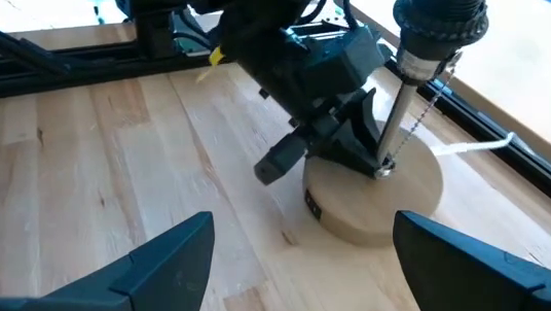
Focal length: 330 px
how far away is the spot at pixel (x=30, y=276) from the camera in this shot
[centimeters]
27.1 cm

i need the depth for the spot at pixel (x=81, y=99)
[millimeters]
449 mm

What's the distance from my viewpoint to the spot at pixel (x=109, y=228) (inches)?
12.3 in

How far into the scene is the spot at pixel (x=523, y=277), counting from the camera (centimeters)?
6.2 cm

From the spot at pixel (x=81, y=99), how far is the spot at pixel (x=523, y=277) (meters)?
0.505 m

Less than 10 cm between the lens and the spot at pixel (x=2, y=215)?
no

